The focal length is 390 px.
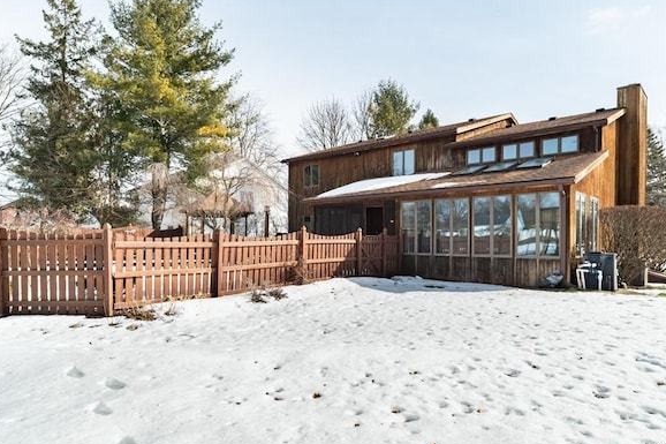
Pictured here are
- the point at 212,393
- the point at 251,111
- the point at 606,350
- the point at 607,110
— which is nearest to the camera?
the point at 212,393

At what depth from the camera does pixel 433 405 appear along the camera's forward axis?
339 centimetres

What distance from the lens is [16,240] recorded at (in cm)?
666

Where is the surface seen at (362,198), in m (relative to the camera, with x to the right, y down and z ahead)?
(1.13, -0.89, 14.79)

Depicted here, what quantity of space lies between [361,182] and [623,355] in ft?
49.7

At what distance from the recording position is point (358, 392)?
368cm

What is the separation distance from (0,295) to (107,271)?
172 centimetres

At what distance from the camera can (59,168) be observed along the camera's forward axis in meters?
20.3

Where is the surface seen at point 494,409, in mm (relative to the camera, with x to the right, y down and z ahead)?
(1377, 1594, 3273)

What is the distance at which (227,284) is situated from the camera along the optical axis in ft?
28.0

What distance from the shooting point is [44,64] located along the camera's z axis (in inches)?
844

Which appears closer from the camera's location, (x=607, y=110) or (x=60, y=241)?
(x=60, y=241)

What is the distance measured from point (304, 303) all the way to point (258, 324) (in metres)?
1.84

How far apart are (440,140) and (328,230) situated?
657cm

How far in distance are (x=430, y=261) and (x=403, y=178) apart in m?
5.74

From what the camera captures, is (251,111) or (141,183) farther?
(251,111)

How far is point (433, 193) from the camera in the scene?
12815mm

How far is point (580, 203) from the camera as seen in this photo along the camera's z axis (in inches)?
449

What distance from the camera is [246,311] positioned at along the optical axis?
24.3 ft

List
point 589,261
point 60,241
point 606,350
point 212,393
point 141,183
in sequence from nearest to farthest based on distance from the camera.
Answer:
point 212,393, point 606,350, point 60,241, point 589,261, point 141,183

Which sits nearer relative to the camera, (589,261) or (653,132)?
(589,261)

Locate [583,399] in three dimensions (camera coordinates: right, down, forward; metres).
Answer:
(2.26, 1.60, 3.45)

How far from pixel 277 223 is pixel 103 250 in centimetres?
3124
